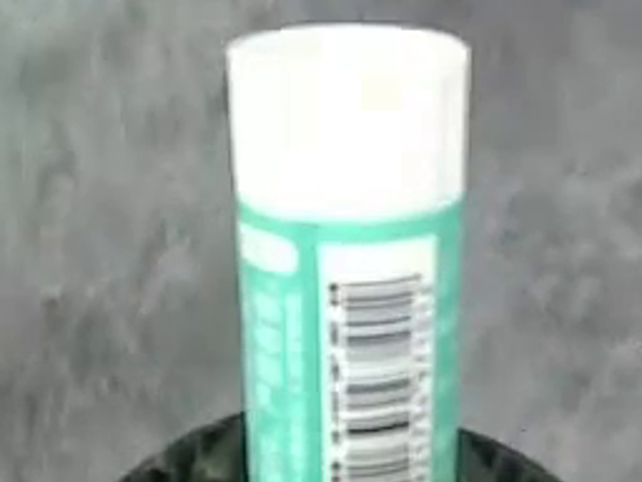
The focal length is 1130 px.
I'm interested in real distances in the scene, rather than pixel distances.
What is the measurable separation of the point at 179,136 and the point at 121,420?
0.067 meters

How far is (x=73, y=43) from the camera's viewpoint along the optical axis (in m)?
0.269

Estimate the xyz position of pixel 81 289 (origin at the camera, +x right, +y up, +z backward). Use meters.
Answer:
(-0.055, -0.011, -0.267)

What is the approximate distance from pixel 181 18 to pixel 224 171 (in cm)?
3.7

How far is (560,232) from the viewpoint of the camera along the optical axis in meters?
0.277

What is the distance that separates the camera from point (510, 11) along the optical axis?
276 mm

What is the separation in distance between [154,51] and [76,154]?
3.0 centimetres

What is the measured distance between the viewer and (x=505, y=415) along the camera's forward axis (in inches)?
10.86

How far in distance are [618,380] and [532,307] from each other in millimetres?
29

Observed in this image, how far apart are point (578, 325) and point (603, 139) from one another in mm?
47

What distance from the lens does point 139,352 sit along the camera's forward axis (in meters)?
0.266

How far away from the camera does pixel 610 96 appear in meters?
0.279

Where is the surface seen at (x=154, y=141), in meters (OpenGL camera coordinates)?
(-0.039, 0.023, -0.269)

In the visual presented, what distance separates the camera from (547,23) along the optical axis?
27.7cm

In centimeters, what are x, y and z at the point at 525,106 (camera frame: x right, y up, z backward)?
(5.0, 3.3, -27.6)

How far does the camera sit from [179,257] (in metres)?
0.268

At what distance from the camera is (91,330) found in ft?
0.873

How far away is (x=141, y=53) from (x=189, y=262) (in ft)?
0.163
